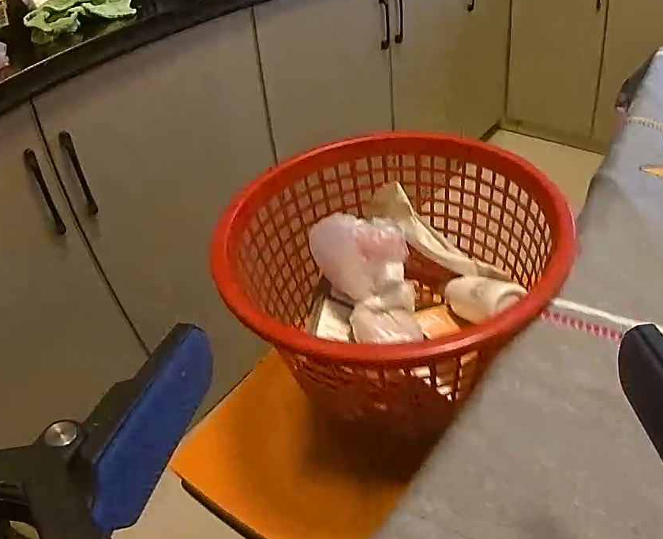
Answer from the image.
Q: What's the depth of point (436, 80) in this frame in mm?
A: 1236
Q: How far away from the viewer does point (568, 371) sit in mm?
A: 184
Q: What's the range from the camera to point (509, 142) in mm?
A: 1673
